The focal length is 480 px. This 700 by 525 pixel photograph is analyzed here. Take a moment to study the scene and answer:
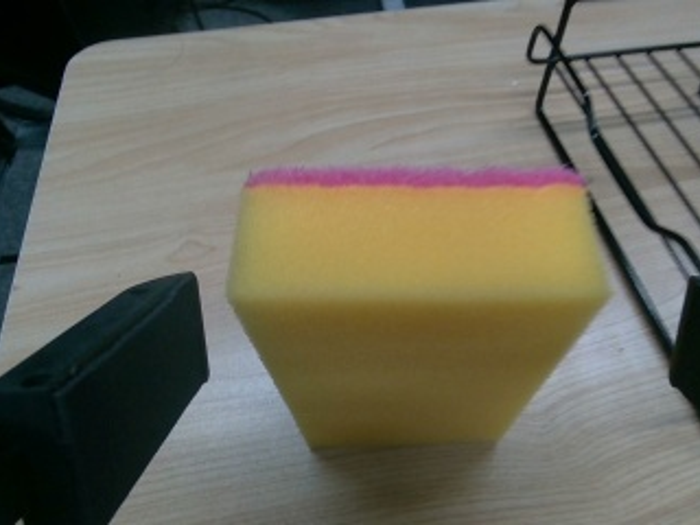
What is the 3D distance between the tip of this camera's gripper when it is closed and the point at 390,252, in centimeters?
2.7

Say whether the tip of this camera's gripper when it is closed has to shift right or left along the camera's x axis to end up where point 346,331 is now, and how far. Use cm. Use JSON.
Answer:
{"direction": "left", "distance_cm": 2.0}

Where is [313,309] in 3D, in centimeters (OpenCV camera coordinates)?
(-0.6, 0.9, 8.7)

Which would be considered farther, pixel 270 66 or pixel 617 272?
pixel 270 66

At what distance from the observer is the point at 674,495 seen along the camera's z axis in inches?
6.17

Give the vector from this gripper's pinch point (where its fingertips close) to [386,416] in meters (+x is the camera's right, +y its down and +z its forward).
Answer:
(-0.009, 0.040, 0.031)

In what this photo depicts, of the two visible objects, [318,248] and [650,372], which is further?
[650,372]

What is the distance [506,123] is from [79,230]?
22.7cm

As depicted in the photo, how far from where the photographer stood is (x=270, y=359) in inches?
4.16

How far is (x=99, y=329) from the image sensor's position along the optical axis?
72mm

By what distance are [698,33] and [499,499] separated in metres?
0.33

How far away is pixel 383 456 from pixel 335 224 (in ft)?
0.37

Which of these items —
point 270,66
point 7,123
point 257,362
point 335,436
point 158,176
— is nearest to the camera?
point 335,436

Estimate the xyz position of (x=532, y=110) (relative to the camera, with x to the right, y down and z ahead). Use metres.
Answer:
(0.106, -0.088, 0.266)

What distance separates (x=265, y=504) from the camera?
0.543ft

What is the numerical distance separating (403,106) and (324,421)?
0.632 ft

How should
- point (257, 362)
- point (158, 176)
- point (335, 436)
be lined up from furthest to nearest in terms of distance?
point (158, 176) → point (257, 362) → point (335, 436)

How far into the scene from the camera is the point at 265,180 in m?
0.10

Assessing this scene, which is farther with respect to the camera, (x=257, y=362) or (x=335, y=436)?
(x=257, y=362)

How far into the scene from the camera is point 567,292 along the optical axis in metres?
0.08

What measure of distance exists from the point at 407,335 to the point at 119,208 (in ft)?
0.64

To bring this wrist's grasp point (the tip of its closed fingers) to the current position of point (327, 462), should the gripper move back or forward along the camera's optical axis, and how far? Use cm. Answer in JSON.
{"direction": "forward", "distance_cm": 6.0}

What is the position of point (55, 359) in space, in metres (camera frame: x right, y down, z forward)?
(-0.038, 0.013, 0.064)

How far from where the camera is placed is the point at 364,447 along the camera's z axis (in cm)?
17.3

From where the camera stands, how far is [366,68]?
0.29 m

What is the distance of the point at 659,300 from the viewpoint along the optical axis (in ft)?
0.65

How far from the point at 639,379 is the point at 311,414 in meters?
0.13
